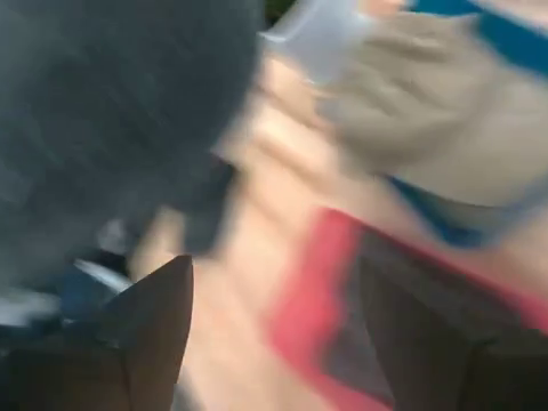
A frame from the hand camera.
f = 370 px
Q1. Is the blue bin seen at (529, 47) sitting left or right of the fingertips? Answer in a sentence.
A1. For the blue bin, it's right.

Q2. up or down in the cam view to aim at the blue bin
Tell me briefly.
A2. Looks like up.

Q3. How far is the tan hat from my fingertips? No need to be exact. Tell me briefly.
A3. Approximately 30 centimetres.

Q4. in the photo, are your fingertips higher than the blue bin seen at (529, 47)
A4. No.

